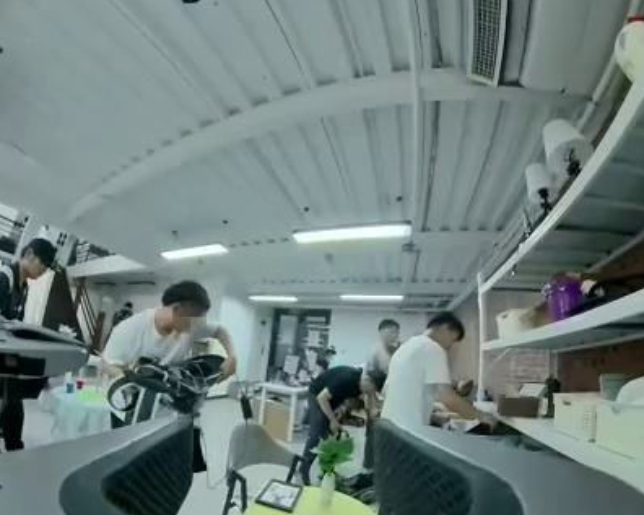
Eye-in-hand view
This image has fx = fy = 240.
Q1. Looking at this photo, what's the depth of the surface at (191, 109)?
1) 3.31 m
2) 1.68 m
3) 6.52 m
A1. 2

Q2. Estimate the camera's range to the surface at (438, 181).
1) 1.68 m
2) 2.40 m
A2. 2

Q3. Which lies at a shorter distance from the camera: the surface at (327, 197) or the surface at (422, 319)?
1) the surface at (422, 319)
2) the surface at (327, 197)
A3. 2

